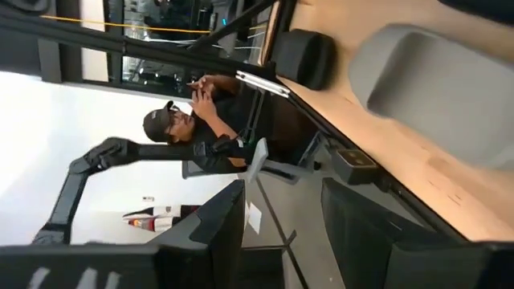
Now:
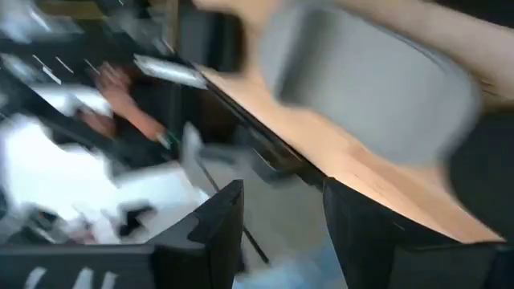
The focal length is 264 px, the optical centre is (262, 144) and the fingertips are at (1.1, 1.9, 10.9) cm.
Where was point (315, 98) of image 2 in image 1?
[400, 110]
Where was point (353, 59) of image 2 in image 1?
[443, 77]
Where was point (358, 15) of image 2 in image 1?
[454, 40]
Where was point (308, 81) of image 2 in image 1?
[395, 96]
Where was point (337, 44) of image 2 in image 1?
[429, 64]
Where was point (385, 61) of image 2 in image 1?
[475, 80]
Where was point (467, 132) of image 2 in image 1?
out of view
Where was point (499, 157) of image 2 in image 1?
out of view
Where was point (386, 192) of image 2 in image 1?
[464, 201]
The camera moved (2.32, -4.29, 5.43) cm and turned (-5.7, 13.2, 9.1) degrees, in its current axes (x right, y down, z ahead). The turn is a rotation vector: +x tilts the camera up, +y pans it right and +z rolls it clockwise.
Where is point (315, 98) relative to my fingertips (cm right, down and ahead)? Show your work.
Match in image 1: (400, 110)
Lens distortion: small
With the camera's turn undone = (400, 110) rotated by (5.7, -13.2, -9.1) degrees = (323, 71)
Disparity in y = 71 - 98 = -27 px
Pixels from centre = 71 - 144 = -73 px
Depth = (focal length × move down - pixels from centre × move ahead) / disparity = (264 × (-4.29) - (-73) × 5.43) / (-27) = (-1132.56 - (-396.39)) / (-27) = -736.17 / (-27) = 27.3 cm
Right of the camera = (x - centre x) × depth / focal length = (315 - 262) × 27.3 / 264 = 5.5 cm
Down from the camera = (y - centre y) × depth / focal length = (98 - 144) × 27.3 / 264 = -4.8 cm
From the fingertips = (right, down, depth) - fingertips = (5.5, -4.8, 27.3) - (1.1, 1.9, 10.9) = (4.4, -6.7, 16.4) cm
Would closing now pinch that exact spot? no
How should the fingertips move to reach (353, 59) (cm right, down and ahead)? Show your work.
Match in image 1: (443, 77)
Lens distortion: small
With the camera's turn undone = (443, 77) rotated by (5.7, -13.2, -9.1) degrees = (356, 36)
Disparity in y = 36 - 59 = -23 px
Pixels from centre = 36 - 144 = -108 px
Depth = (focal length × move down - pixels from centre × move ahead) / disparity = (264 × (-4.29) - (-108) × 5.43) / (-23) = (-1132.56 - (-586.44)) / (-23) = -546.12 / (-23) = 23.7 cm
Right of the camera = (x - centre x) × depth / focal length = (353 - 262) × 23.7 / 264 = 8.2 cm
Down from the camera = (y - centre y) × depth / focal length = (59 - 144) × 23.7 / 264 = -7.6 cm
From the fingertips = (right, down, depth) - fingertips = (8.2, -7.6, 23.7) - (1.1, 1.9, 10.9) = (7.1, -9.5, 12.8) cm
Would closing now pinch that exact spot? no
